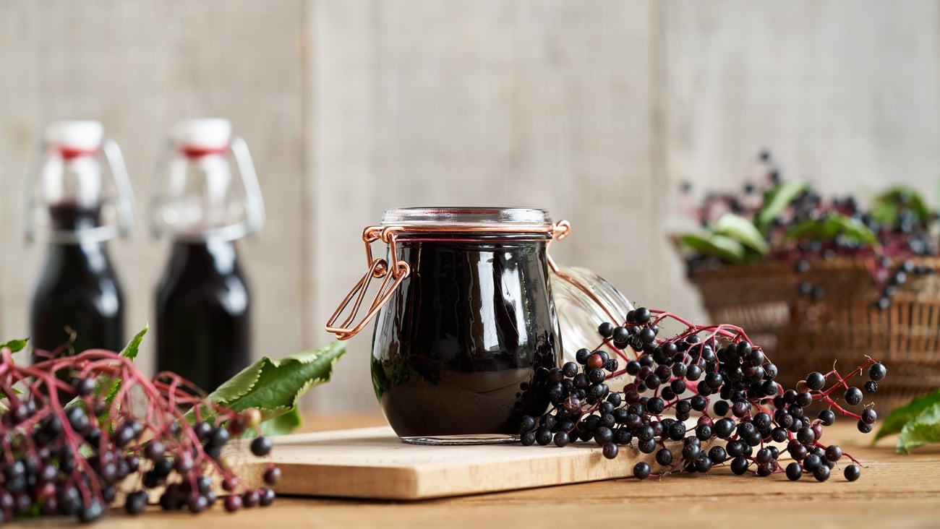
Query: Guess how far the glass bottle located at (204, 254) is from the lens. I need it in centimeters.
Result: Around 86.3 centimetres.
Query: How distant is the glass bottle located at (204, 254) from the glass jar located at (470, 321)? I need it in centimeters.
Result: Around 32.8 centimetres.
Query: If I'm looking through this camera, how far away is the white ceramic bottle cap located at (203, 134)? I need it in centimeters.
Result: Around 86.3 centimetres.
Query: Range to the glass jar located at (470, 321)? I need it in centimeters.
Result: Around 57.1 centimetres.
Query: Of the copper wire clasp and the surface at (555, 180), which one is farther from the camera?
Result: The surface at (555, 180).
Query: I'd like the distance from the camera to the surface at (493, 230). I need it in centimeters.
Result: Around 57.7 centimetres.
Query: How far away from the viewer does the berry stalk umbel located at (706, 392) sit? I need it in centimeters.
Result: Around 55.3 centimetres.
